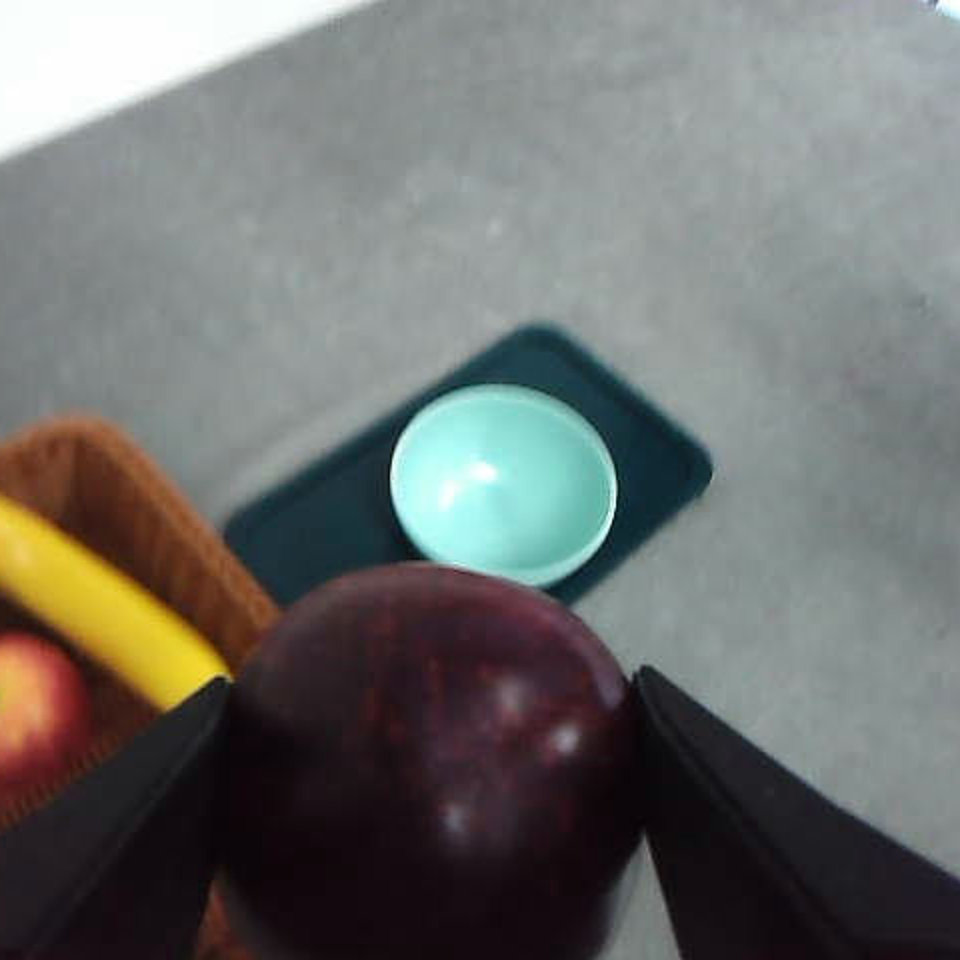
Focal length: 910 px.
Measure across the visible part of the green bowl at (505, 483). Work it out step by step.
True size ≈ 12.2 cm
Edges: (392, 451), (615, 509)
Apparent size = √((615 - 392)² + (509 - 451)²) = 230 px
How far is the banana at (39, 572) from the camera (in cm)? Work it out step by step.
True size ≈ 4.0 cm
Edges: (17, 606), (65, 534)
Apparent size = √((65 - 17)² + (606 - 534)²) = 87 px
Distance from the camera = focal length × true size / apparent size = 910 × 4.0 / 87 = 41.8 cm
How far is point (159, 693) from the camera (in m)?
0.421
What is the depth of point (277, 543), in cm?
51.2
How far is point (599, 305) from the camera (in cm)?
63.4
